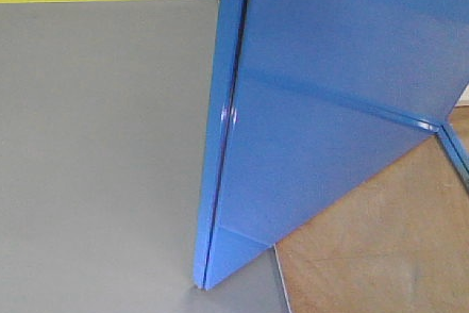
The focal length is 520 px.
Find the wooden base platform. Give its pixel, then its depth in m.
(398, 290), 1.321 m
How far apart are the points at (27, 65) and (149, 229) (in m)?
0.816
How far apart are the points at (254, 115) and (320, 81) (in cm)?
15.8
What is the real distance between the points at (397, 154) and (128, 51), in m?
0.984
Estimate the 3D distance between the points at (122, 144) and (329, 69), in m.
0.862
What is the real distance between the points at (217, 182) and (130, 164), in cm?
67.7
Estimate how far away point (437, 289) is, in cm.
131.7
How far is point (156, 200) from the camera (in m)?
1.522
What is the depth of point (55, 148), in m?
1.648
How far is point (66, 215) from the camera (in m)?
1.482
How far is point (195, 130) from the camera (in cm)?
169.6
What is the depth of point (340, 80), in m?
0.968
